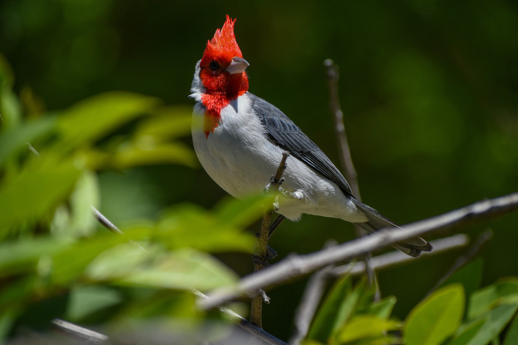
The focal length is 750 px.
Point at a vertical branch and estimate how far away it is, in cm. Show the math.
Pixel: (345, 154)
Opposite edges: (327, 59), (376, 298)
Size in the image = sqrt((376 - 327)^2 + (298 - 59)^2) = 244 px
True size: about 12.3 cm
Depth = focal length * true size / size in the image = 750 * 12.3 / 244 = 37.8 cm
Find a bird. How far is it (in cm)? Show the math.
Pixel: (261, 145)
Opposite edges: (193, 77), (417, 255)
Size in the image = sqrt((417 - 193)^2 + (255 - 77)^2) = 286 px
True size: about 16.0 cm
Depth = focal length * true size / size in the image = 750 * 16.0 / 286 = 42.0 cm
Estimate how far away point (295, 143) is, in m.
0.436
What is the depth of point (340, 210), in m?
0.443
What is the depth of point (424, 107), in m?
0.544
